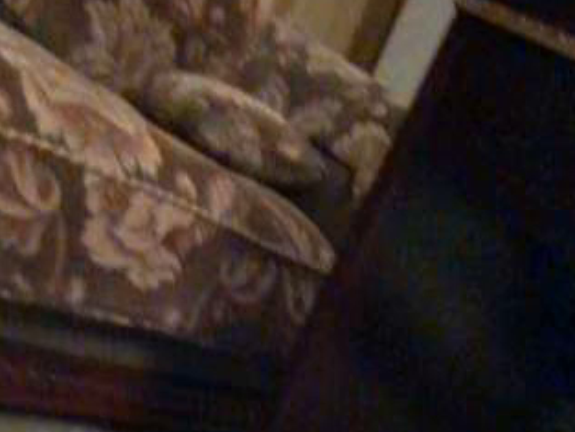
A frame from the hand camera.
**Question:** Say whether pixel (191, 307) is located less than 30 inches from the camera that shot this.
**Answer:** No.

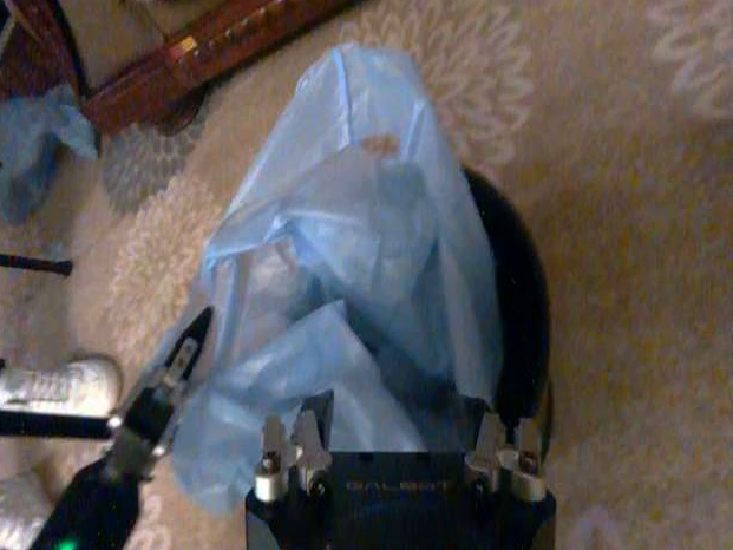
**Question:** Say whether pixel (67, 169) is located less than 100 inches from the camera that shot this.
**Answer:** Yes.

